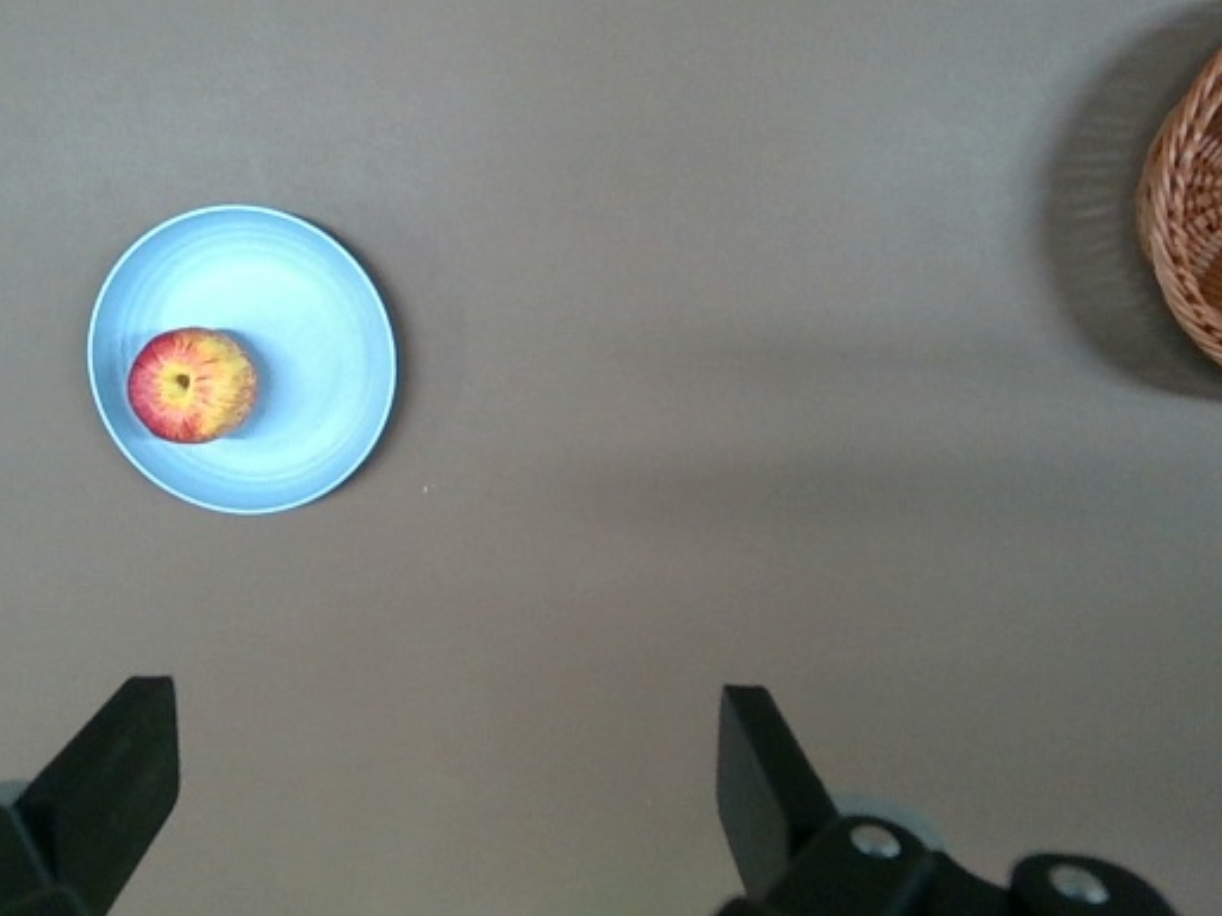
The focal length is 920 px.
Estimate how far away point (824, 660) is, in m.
0.64
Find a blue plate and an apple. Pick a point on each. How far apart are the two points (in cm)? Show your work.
Blue plate: pixel (250, 271), depth ≈ 59.6 cm
Apple: pixel (193, 385), depth ≈ 55.1 cm
Gap across the image ≈ 7.7 cm
Depth gap = 59.6 - 55.1 = 4.5 cm
Straight-line distance = √(gap across the image² + depth gap²) = √(7.7² + 4.5²) = 8.9 cm
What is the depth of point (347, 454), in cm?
60.1
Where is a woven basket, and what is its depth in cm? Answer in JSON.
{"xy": [1199, 188], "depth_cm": 55.1}
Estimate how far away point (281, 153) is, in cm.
58.9
